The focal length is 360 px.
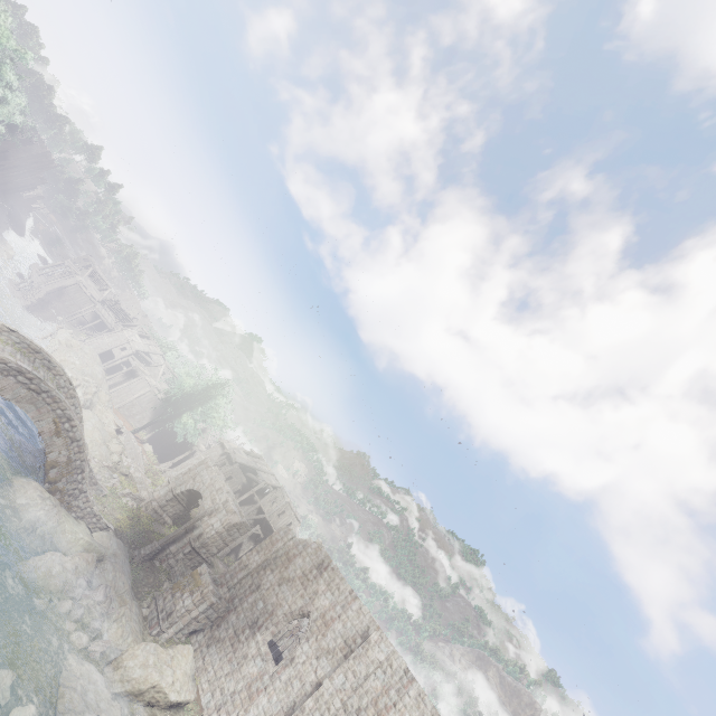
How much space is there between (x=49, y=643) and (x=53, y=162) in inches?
3764

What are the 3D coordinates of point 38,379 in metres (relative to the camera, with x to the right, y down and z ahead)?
(-16.00, 1.09, 17.94)

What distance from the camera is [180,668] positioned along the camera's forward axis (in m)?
17.8

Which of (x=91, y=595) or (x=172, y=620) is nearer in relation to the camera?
(x=91, y=595)

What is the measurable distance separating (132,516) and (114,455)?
7.41 metres

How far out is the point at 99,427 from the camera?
33.8m

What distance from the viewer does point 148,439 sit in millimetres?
52250

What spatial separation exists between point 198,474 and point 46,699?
60.6 feet

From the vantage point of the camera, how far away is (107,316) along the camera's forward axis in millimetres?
70500

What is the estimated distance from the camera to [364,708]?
17.9 metres

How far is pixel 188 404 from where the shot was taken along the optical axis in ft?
155

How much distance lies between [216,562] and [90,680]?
20.9 m

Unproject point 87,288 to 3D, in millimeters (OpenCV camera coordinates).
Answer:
(-51130, -13232, 67750)

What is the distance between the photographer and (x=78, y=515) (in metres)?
22.0

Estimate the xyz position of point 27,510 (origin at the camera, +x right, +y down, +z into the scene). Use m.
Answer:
(-17.03, 7.86, 18.44)

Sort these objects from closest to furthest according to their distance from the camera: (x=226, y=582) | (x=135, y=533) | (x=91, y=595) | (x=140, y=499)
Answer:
1. (x=91, y=595)
2. (x=226, y=582)
3. (x=135, y=533)
4. (x=140, y=499)

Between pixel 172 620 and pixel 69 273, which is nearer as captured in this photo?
pixel 172 620

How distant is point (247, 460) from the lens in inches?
1726

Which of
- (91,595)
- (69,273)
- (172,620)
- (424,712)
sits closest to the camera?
(424,712)

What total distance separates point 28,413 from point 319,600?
1940 centimetres

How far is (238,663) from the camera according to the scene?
2059cm

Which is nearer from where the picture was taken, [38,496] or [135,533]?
[38,496]

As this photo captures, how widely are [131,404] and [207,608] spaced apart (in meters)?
36.5
